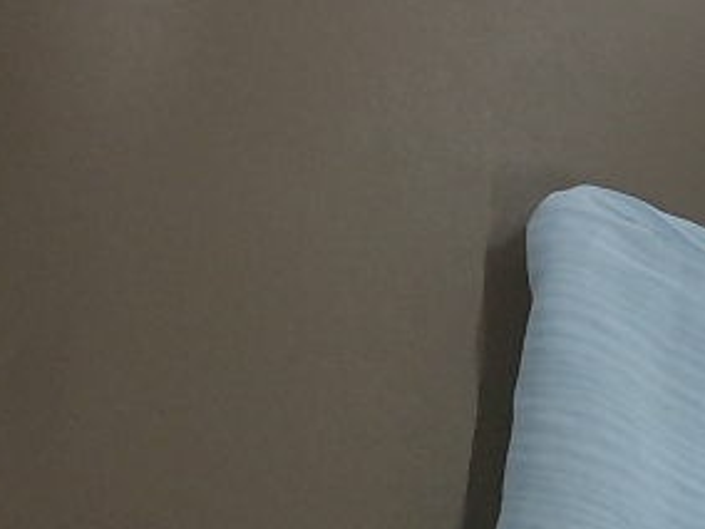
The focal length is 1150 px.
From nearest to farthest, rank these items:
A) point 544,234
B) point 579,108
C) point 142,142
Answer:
1. point 142,142
2. point 544,234
3. point 579,108

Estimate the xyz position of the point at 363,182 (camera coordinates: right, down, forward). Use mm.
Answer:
(3, -24, 342)

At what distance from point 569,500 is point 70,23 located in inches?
7.56

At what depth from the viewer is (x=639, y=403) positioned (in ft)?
1.16

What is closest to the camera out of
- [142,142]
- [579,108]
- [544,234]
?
[142,142]

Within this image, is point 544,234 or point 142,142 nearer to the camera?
point 142,142

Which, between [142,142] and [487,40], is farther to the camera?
[487,40]

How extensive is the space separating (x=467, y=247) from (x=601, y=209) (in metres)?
0.05

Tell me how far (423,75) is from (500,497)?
133 millimetres

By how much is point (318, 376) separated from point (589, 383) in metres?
0.09

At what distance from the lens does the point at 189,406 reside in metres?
0.30

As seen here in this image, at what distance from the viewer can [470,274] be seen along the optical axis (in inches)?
13.67

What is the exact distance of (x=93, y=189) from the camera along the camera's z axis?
1.009 ft

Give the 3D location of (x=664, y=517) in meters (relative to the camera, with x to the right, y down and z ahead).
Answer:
(0.094, 0.077, 0.341)

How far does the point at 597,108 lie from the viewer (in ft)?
1.28

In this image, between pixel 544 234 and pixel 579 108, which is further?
pixel 579 108

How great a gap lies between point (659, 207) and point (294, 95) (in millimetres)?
133

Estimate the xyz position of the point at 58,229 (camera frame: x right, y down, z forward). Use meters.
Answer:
(-0.074, -0.009, 0.300)

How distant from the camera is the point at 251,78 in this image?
339mm

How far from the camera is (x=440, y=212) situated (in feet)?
1.15

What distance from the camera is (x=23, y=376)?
11.20 inches

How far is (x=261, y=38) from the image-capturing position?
34.4 centimetres

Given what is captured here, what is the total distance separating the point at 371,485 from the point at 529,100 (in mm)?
143
